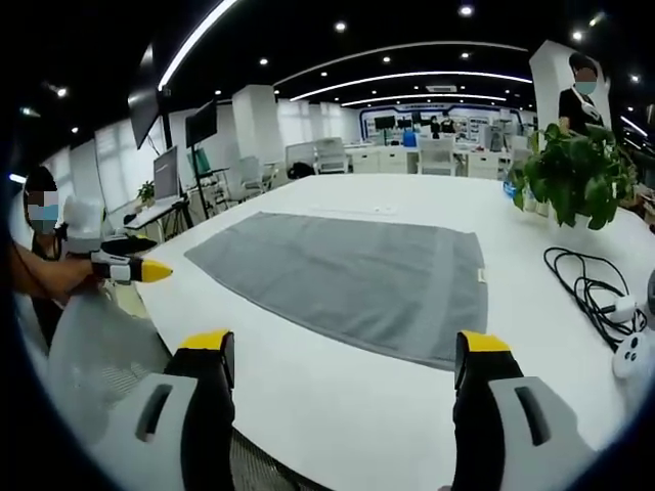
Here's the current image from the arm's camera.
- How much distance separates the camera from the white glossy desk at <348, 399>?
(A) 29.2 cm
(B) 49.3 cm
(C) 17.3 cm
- C
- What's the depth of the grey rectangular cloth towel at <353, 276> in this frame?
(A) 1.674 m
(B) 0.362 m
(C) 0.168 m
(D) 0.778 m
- B
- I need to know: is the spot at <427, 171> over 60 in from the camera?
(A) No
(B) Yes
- B
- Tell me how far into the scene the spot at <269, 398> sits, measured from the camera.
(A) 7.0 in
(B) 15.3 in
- A
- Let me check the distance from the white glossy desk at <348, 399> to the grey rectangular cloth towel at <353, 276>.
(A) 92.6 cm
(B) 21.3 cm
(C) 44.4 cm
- B
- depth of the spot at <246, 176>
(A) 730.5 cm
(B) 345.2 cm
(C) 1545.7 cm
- B
